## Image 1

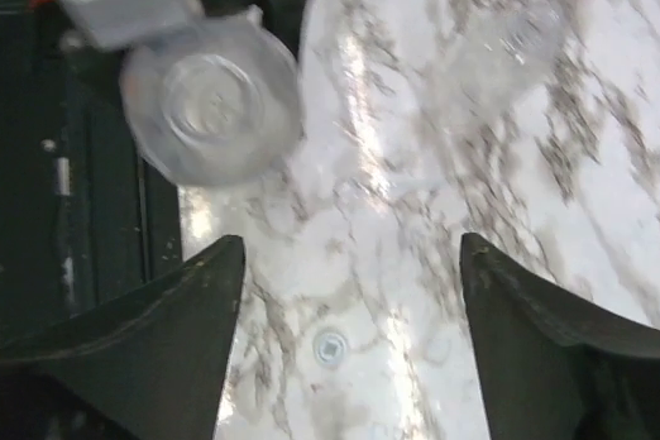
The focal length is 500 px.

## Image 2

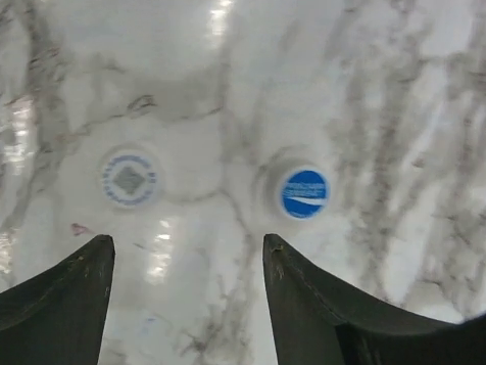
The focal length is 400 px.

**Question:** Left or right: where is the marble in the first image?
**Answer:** right

